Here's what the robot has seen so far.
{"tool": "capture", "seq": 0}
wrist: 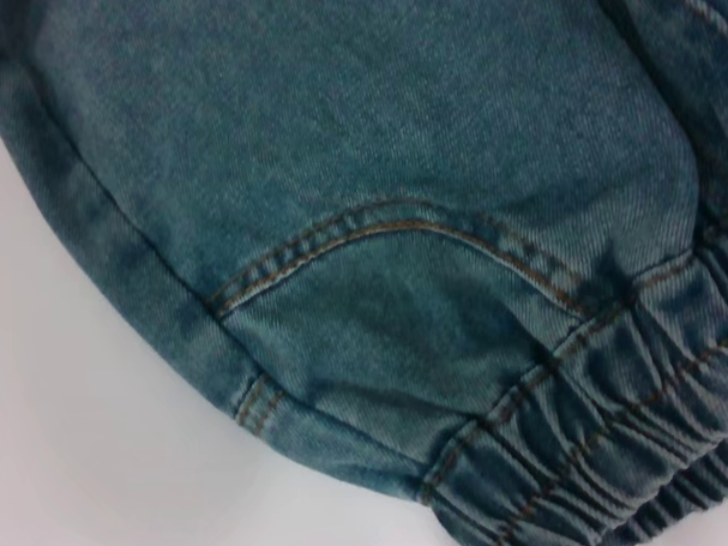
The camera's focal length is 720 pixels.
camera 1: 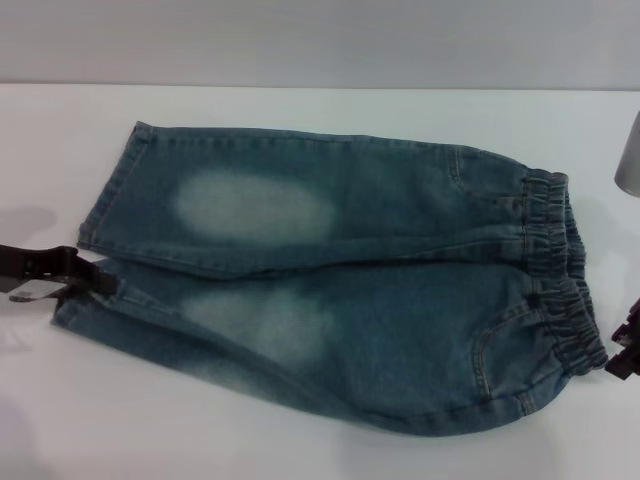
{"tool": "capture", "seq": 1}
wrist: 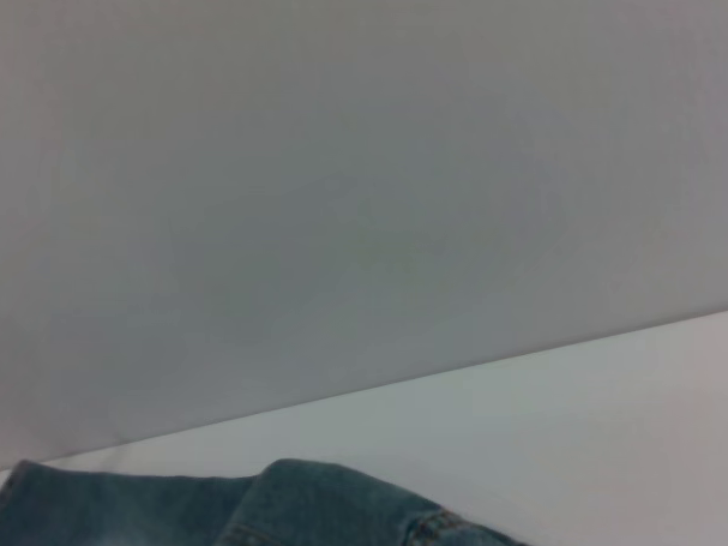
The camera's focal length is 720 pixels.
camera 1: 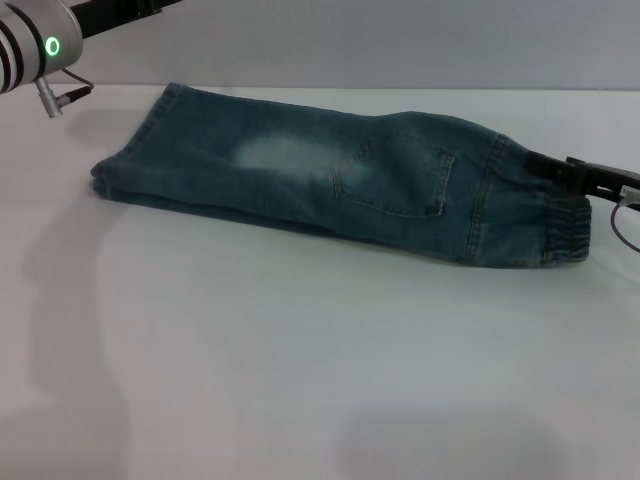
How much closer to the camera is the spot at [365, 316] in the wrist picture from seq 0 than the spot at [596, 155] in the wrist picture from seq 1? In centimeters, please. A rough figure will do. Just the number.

7

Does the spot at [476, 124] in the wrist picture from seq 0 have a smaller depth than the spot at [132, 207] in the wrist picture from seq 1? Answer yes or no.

yes

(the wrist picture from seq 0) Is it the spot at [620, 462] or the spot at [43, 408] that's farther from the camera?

spot at [43, 408]

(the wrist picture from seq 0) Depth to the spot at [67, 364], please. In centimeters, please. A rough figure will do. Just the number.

25

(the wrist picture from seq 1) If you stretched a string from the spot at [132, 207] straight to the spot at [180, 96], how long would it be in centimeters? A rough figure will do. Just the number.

7

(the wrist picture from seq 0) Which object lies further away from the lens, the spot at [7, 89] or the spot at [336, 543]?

spot at [7, 89]

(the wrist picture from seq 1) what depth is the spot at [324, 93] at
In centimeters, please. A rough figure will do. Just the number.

30

